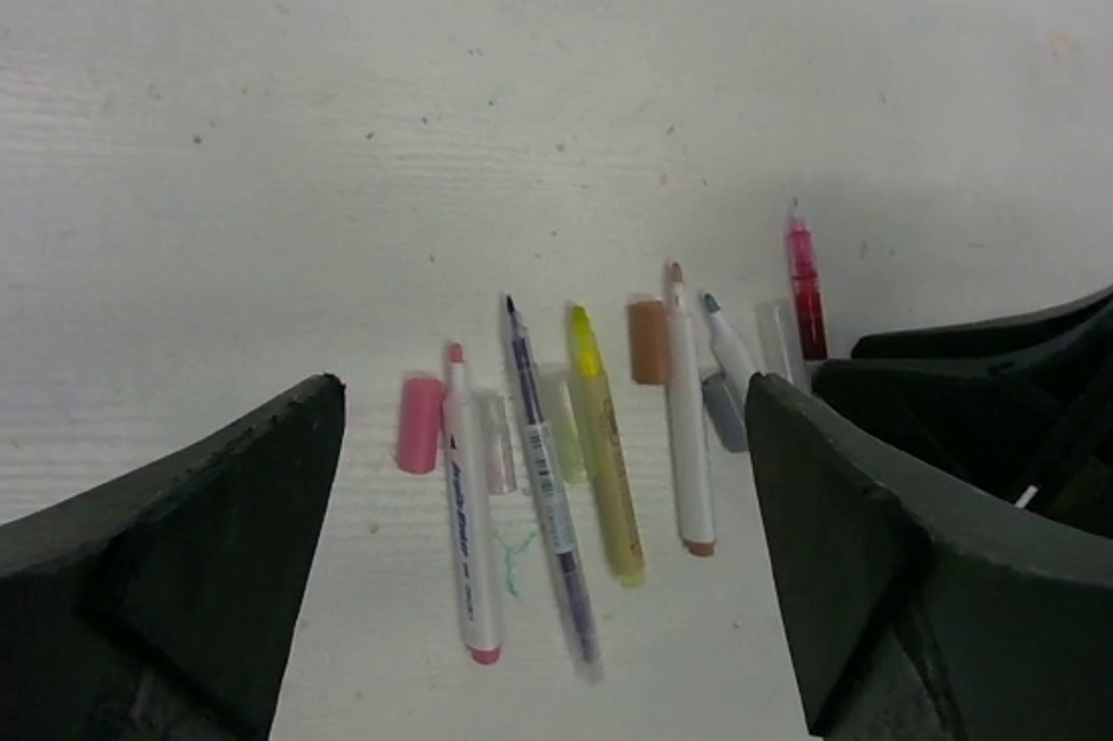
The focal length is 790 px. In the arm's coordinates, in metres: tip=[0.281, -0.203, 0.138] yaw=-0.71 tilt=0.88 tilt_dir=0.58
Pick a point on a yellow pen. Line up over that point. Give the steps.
Yellow pen: at (618, 524)
Going straight down, the gripper lands at: (448, 333)
Offset right in the image ≈ 0.063 m
Offset up in the image ≈ -0.071 m
Image right, in the arm's axes = (cos(yaw), sin(yaw)) = (cos(-0.71), sin(-0.71)) = (0.758, -0.652)
Image up, in the arm's axes = (-sin(yaw), cos(yaw)) = (0.652, 0.758)
Move = offset right × image right + offset up × image up = 0.063 × (0.758, -0.652) + (-0.071) × (0.652, 0.758) = (0.001, -0.095) m
New position = tip + move = (0.281, -0.203) + (0.001, -0.095) = (0.282, -0.298) m
Distance to move = √(0.001² + (-0.095)²) = 0.095 m
Already lined up (within 0.02 m)? 0.095 ≥ 0.02, so no
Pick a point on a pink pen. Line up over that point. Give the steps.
Pink pen: at (808, 297)
Going straight down, the gripper lands at: (448, 333)
Offset right in the image ≈ 0.143 m
Offset up in the image ≈ 0.012 m
Image right, in the arm's axes = (cos(yaw), sin(yaw)) = (cos(-0.71), sin(-0.71)) = (0.758, -0.652)
Image up, in the arm's axes = (-sin(yaw), cos(yaw)) = (0.652, 0.758)
Move = offset right × image right + offset up × image up = 0.143 × (0.758, -0.652) + 0.012 × (0.652, 0.758) = (0.116, -0.084) m
New position = tip + move = (0.281, -0.203) + (0.116, -0.084) = (0.397, -0.287) m
Distance to move = √(0.116² + (-0.084)²) = 0.143 m
Already lined up (within 0.02 m)? 0.143 ≥ 0.02, so no
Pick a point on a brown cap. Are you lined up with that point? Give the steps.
Brown cap: at (647, 317)
Going straight down, the gripper lands at: (448, 333)
Offset right in the image ≈ 0.073 m
Offset up in the image ≈ 0.004 m
Image right, in the arm's axes = (cos(yaw), sin(yaw)) = (cos(-0.71), sin(-0.71)) = (0.758, -0.652)
Image up, in the arm's axes = (-sin(yaw), cos(yaw)) = (0.652, 0.758)
Move = offset right × image right + offset up × image up = 0.073 × (0.758, -0.652) + 0.004 × (0.652, 0.758) = (0.058, -0.045) m
New position = tip + move = (0.281, -0.203) + (0.058, -0.045) = (0.339, -0.248) m
Distance to move = √(0.058² + (-0.045)²) = 0.073 m
Lined up (within 0.02 m)? 0.073 ≥ 0.02, so no
